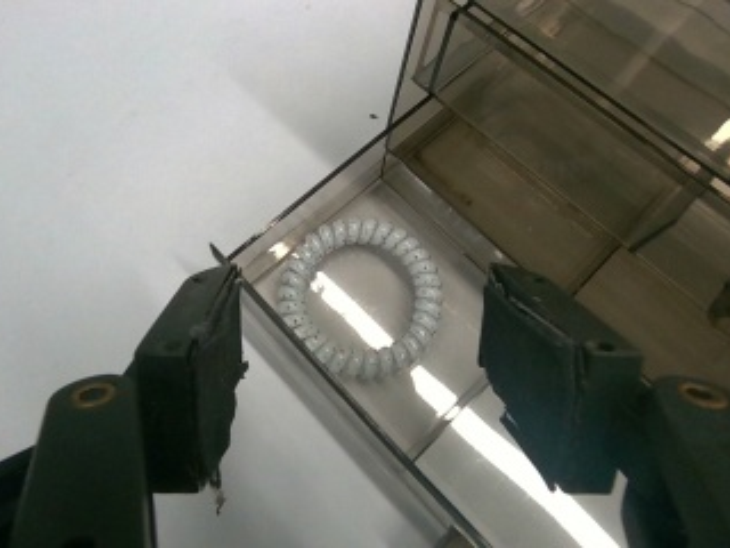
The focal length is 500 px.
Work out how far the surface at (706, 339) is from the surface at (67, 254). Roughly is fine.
~21 centimeters
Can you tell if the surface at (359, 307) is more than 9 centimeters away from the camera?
yes
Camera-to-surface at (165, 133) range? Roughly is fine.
18 centimeters from the camera.
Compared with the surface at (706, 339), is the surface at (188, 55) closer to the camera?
no
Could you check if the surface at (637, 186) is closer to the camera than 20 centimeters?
yes
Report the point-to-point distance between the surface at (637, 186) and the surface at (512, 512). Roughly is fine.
The distance is about 10 centimeters.
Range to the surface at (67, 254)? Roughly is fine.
Around 16 centimeters.
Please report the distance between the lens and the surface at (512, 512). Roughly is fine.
It's 15 centimeters away.
